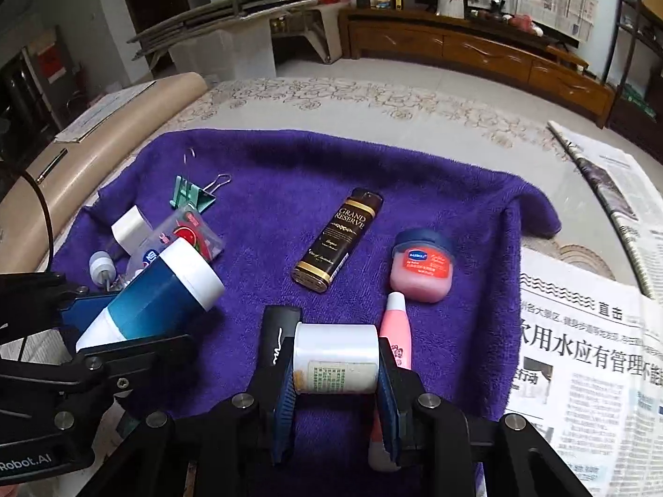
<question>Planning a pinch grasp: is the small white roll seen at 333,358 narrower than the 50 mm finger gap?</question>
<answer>yes</answer>
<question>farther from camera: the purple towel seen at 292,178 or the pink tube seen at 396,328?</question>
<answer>purple towel</answer>
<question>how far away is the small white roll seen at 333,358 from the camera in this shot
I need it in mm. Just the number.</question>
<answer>99</answer>
